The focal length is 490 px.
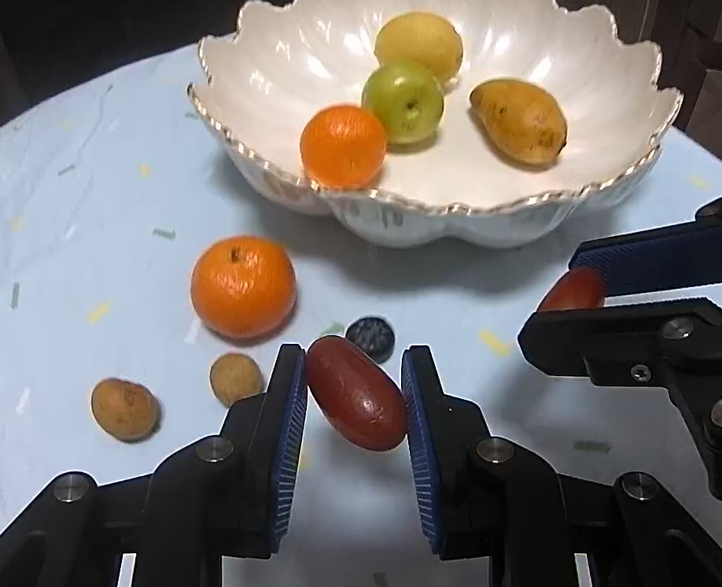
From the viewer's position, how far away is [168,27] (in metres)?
0.507

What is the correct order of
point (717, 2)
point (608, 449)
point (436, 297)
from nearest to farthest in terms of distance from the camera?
point (608, 449) < point (436, 297) < point (717, 2)

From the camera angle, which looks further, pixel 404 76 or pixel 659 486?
pixel 404 76

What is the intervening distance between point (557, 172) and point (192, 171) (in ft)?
0.728

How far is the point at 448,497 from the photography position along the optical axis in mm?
76

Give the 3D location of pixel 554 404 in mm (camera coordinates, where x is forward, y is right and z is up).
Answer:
(186, 80, -47)

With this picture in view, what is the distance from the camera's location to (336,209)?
7.36 inches

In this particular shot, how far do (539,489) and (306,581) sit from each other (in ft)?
0.382

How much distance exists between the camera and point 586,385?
0.190 metres

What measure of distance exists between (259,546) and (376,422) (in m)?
0.044

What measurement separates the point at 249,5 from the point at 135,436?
280 millimetres

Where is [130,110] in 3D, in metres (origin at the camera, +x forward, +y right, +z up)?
(0.331, -0.183, 0.140)

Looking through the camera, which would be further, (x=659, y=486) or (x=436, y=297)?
(x=436, y=297)

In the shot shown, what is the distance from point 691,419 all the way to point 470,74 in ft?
1.056

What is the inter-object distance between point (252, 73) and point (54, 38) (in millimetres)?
444

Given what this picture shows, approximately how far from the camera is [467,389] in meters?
0.194

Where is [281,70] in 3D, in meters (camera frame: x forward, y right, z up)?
(0.301, -0.055, 0.150)

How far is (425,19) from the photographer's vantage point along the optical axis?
0.277 meters

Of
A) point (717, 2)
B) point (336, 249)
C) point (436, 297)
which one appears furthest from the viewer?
point (717, 2)

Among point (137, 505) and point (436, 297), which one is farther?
point (436, 297)

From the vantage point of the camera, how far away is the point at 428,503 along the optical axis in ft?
0.274

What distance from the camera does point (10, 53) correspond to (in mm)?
489

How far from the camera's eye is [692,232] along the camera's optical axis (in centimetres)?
10.8
